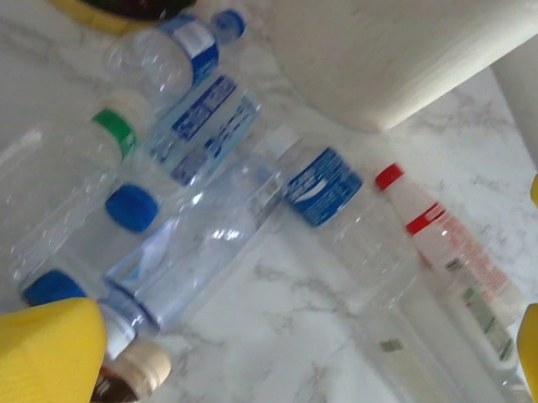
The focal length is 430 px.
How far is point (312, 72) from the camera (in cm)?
45.0
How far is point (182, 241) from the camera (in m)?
0.295
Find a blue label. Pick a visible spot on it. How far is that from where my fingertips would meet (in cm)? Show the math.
Where the fingertips would meet: at (311, 322), depth ≈ 9.5 cm
Blue label: at (319, 192), depth ≈ 36.1 cm
Forward = object depth − fingertip depth = 36.1 − 9.5 = 26.6 cm
Right of the fingertips ≈ 1.0 cm
Down from the fingertips ≈ -2.8 cm
Total distance = √(forward² + right² + down²) = √(26.6² + 1.0² + (-2.8)²) = 26.8 cm
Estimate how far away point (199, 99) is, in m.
0.328
